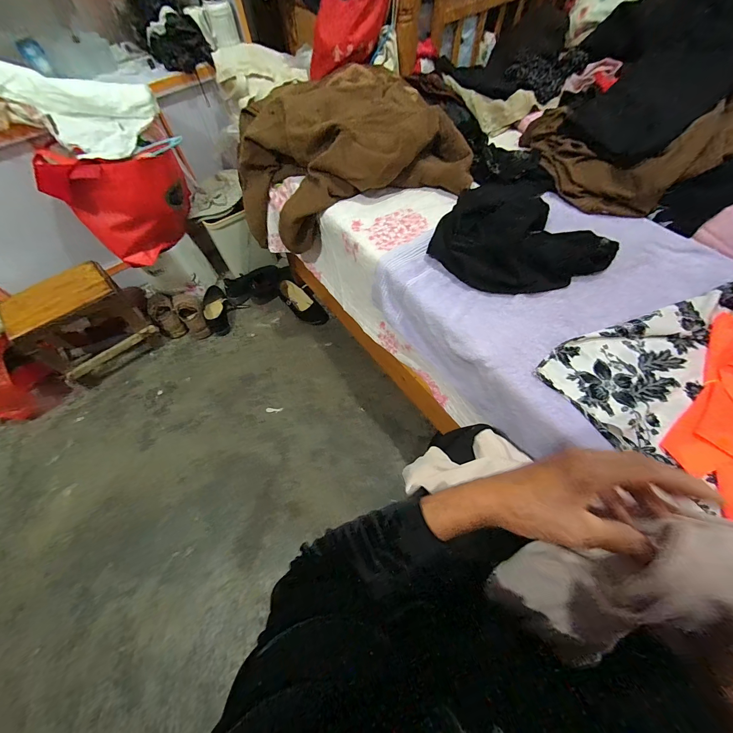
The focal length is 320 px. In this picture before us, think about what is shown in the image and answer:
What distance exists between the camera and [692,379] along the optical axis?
514 millimetres

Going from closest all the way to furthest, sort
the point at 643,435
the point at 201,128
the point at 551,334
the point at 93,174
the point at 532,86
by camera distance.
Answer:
the point at 643,435
the point at 551,334
the point at 93,174
the point at 532,86
the point at 201,128

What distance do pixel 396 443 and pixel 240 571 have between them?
548 mm

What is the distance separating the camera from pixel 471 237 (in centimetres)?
61.3

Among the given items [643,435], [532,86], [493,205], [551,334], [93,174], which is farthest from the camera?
[532,86]

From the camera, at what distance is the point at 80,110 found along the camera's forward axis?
88.3cm

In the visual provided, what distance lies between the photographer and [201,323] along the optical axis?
1205 millimetres

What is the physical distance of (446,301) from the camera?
2.059 ft

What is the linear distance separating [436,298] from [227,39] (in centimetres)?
118.1

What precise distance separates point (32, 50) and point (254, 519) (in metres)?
1.432

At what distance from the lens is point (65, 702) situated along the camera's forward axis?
739 mm

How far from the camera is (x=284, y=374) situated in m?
1.136

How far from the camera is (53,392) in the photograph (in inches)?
40.61

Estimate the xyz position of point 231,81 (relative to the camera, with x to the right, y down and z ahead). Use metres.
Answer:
(-0.413, -0.870, 0.966)

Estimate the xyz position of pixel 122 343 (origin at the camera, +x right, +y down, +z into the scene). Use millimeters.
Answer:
(-854, -82, 1106)

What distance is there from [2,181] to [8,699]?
132.2 cm

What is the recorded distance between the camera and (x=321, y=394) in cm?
109.8

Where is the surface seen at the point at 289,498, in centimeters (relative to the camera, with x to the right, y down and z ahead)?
(-22.3, 38.2, 91.8)

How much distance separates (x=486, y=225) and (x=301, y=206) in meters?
0.443

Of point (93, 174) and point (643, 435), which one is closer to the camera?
point (643, 435)

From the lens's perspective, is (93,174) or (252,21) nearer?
(93,174)

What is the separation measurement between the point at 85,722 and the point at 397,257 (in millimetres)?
1265

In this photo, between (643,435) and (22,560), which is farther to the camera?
(22,560)
